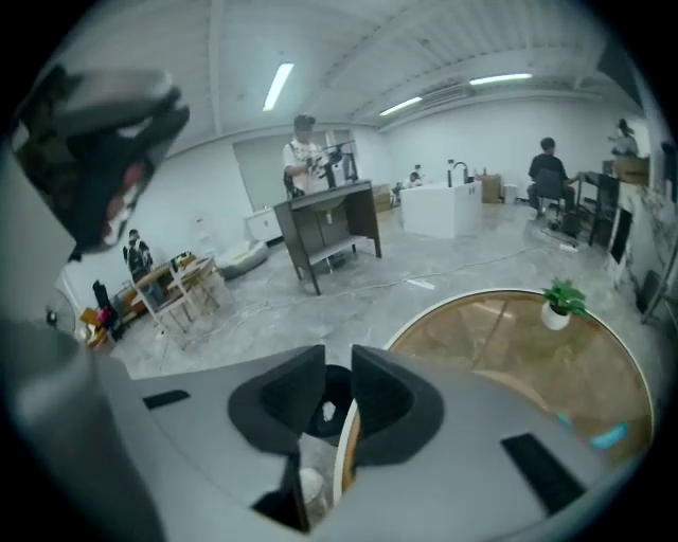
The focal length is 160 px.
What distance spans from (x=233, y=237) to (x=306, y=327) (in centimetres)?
310.8

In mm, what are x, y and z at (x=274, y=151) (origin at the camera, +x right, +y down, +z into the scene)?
(-1484, -2717, 3062)

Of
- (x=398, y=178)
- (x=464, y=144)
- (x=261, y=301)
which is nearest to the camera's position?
(x=261, y=301)

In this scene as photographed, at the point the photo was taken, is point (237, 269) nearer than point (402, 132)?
Yes

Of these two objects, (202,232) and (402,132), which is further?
(402,132)

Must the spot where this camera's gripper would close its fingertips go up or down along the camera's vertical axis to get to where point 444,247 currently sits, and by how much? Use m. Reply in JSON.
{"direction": "up", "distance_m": 0.267}

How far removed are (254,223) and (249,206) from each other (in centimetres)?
57.9

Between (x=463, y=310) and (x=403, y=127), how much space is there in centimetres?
559.7

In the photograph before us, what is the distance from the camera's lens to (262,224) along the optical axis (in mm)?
2945

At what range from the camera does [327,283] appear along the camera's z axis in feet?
4.451

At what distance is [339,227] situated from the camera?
5.425 feet

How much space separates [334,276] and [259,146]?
3.603 meters

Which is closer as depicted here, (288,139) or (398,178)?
(288,139)

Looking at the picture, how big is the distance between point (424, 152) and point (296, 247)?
4803 millimetres

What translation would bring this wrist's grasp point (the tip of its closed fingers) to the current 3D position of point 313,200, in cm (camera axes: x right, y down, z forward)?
(-16.4, -50.4, 89.0)

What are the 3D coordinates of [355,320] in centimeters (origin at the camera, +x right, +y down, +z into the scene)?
(9.6, 30.2, 90.6)

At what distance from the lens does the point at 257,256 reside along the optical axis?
2.315 metres

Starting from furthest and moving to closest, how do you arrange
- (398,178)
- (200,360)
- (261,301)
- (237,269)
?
(398,178)
(237,269)
(261,301)
(200,360)

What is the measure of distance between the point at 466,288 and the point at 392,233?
137.4 cm

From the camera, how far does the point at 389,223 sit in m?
2.547

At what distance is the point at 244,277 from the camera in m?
2.023

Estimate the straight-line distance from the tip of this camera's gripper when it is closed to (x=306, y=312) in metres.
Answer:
1.028

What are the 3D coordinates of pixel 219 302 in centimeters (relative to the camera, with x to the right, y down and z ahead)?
(-134.8, 37.8, 154.1)

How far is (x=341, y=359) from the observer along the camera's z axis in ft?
2.293

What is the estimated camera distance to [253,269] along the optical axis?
2246mm

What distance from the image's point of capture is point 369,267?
1424 mm

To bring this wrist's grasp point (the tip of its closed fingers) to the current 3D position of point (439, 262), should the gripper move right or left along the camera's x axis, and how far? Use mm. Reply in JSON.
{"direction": "right", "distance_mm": 840}
